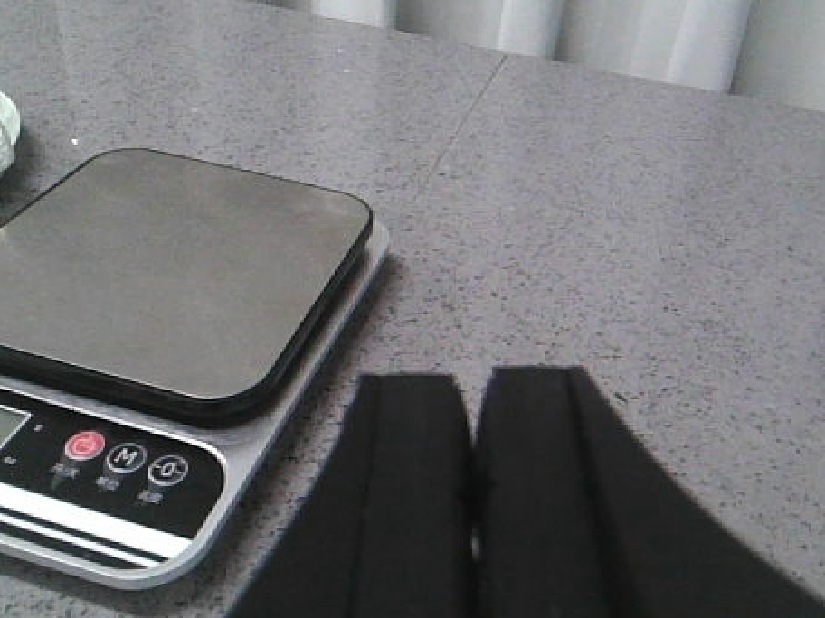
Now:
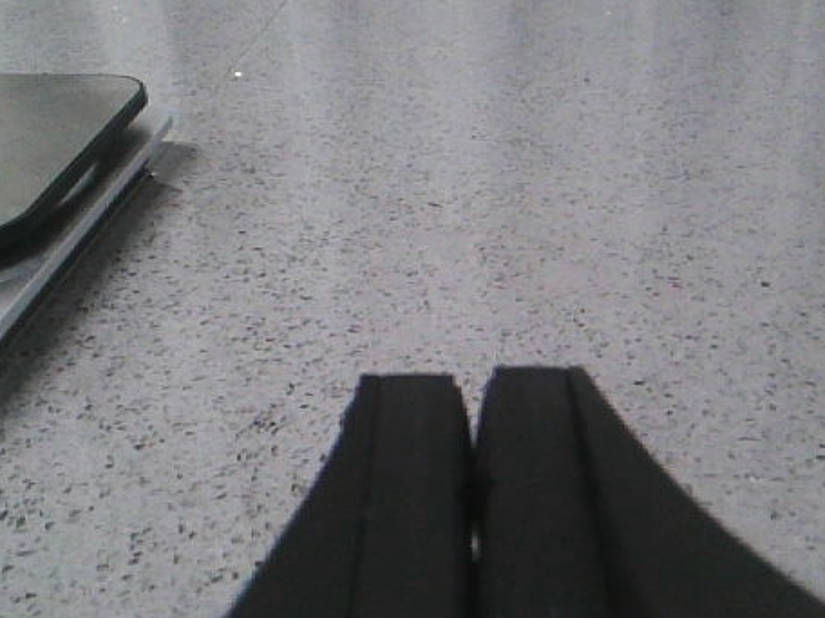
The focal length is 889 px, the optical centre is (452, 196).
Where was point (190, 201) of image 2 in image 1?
[394, 336]
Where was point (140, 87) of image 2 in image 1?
[369, 215]
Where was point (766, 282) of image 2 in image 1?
out of view
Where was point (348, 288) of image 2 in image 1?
hidden
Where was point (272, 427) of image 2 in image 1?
out of view
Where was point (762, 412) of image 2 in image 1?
out of view
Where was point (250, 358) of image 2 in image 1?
hidden
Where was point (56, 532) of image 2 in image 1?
out of view
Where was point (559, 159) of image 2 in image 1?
[752, 362]
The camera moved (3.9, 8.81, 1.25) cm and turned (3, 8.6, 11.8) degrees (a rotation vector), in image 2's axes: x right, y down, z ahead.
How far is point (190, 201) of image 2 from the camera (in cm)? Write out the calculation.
Same point in image 1: (394, 336)
Lens distortion: small
Without the rotation = (394, 336) rotated by (-3, -8.6, -11.8) degrees = (293, 410)
Shift in y = 410 − 201 = 209 px
Pixels from centre = 410 − 196 = 214 px
Depth = (focal length × move down − pixels from centre × move ahead) / shift = (889 × 8.81 − 214 × 1.25) / 209 = (7832.09 − 267.5) / 209 = 7564.59 / 209 = 36.2 cm
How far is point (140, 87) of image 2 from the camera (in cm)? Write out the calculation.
Same point in image 1: (369, 215)
Lens distortion: small
Without the rotation = (369, 215) rotated by (-3, -8.6, -11.8) degrees = (243, 294)
Shift in y = 294 − 87 = 207 px
Pixels from centre = 294 − 196 = 98 px
Depth = (focal length × move down − pixels from centre × move ahead) / shift = (889 × 8.81 − 98 × 1.25) / 207 = (7832.09 − 122.5) / 207 = 7709.59 / 207 = 37.2 cm
